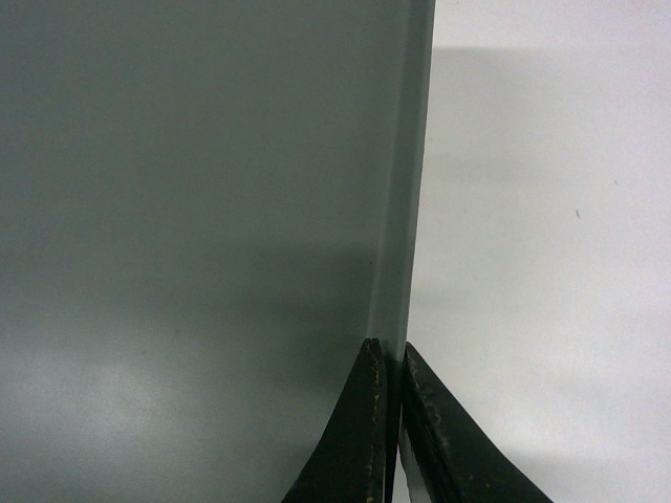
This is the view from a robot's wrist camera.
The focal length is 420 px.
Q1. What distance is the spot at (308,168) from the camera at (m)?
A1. 0.127 m

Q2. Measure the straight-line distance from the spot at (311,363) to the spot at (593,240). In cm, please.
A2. 17.1 cm

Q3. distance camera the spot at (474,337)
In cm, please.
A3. 19.9 cm

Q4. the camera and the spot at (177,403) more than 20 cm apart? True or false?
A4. false

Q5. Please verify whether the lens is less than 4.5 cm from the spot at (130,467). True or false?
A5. false

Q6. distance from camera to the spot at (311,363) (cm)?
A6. 11.0 cm

